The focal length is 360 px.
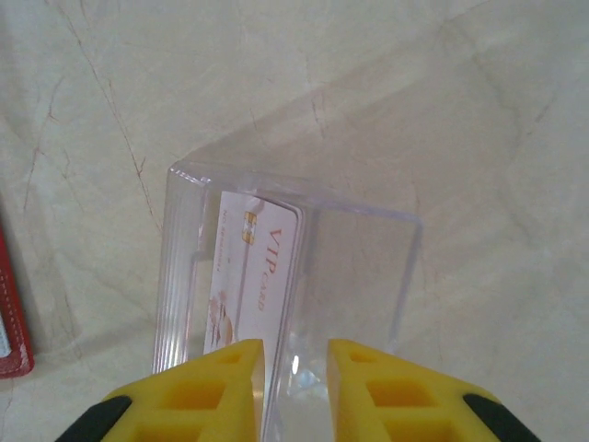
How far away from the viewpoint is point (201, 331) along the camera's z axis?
0.565ft

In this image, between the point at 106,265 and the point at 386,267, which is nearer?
the point at 106,265

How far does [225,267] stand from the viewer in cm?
14.9

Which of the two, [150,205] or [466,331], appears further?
[466,331]

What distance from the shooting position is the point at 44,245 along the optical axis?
15.2 centimetres

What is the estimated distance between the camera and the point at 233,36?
14.7cm

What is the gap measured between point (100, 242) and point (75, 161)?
3.5 cm

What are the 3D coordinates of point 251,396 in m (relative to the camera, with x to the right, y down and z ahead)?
(-0.008, 0.035, 0.072)

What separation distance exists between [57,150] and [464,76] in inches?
7.11

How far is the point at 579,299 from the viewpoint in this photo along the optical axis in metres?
0.21

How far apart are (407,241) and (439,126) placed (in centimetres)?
5.7

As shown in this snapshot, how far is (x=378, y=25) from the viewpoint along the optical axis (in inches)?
6.12

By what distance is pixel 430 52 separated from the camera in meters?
0.16

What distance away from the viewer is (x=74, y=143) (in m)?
0.15

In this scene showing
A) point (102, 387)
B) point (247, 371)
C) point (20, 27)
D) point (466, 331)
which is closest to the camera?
point (247, 371)

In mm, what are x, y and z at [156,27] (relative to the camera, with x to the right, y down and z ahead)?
(-53, -77, 142)

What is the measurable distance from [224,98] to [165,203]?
0.05 m
